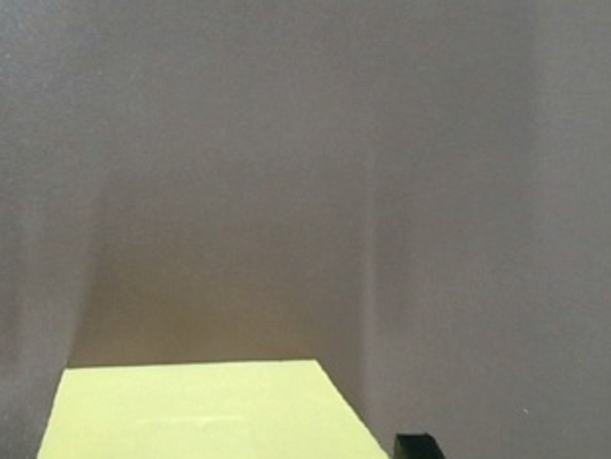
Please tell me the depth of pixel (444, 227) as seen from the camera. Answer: 19.9 cm
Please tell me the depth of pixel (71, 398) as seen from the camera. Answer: 15.8 cm
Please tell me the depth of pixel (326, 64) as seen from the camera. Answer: 18.7 cm
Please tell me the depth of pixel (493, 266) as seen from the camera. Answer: 20.3 cm
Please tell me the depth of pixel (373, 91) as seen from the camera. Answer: 19.0 cm
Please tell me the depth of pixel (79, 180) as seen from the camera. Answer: 17.7 cm
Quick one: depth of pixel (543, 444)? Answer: 21.3 cm
